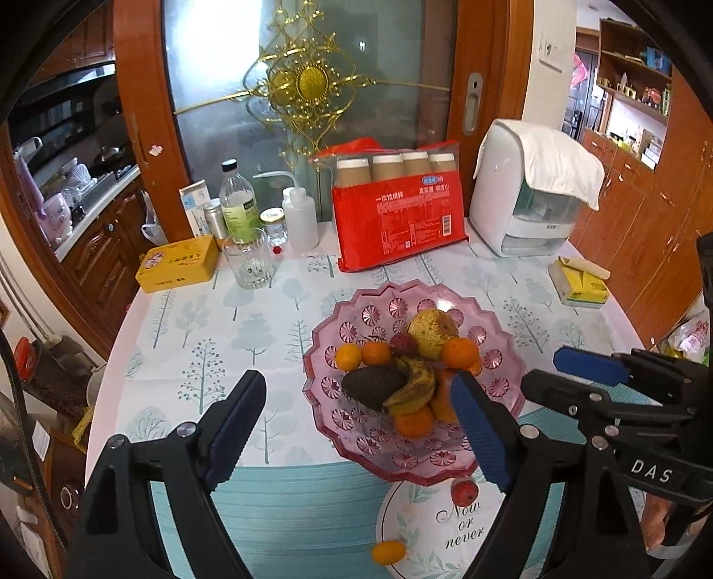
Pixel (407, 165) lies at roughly 18.0 inches from the camera.
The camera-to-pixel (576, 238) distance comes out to 64.0 inches.
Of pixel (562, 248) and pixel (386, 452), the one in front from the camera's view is pixel (386, 452).
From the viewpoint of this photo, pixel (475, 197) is 22.1 inches away.
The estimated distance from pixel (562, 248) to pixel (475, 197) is 12.4 inches.
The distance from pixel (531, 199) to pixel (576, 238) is 74.5 inches.
